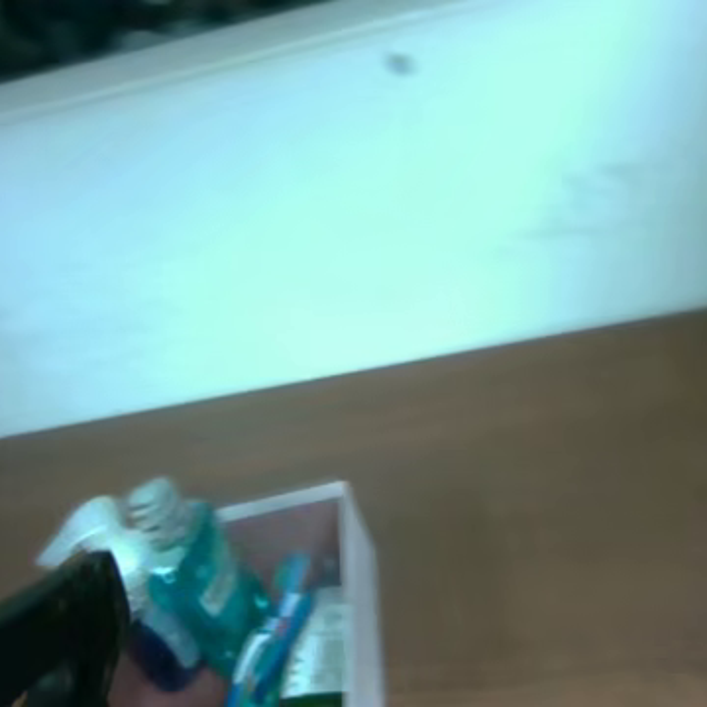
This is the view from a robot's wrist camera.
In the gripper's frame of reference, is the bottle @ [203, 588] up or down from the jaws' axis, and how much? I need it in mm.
down 261 millimetres
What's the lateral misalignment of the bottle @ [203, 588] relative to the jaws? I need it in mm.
left 159 millimetres
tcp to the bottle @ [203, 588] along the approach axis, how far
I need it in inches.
10 inches
